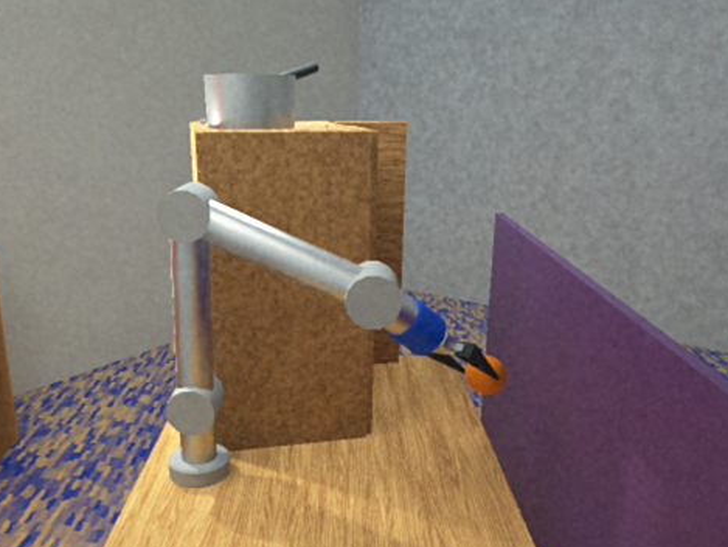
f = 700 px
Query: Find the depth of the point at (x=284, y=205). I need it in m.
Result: 1.24
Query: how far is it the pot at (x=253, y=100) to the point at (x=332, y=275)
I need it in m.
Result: 0.39
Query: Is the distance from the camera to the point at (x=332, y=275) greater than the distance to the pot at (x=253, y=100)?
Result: No
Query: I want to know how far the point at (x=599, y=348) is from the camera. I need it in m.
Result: 1.07
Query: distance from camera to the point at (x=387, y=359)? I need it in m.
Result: 1.78
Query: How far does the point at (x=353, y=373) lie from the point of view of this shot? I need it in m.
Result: 1.35
